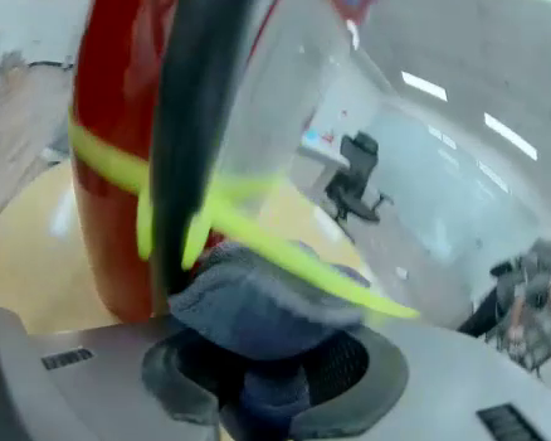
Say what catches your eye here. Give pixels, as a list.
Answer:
- blue-grey cloth (254,306)

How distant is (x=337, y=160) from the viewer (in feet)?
3.364

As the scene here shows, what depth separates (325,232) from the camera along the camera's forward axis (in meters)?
0.436

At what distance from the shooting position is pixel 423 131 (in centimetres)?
396.3

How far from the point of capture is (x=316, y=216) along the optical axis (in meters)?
0.472

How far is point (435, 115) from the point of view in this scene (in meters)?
3.642
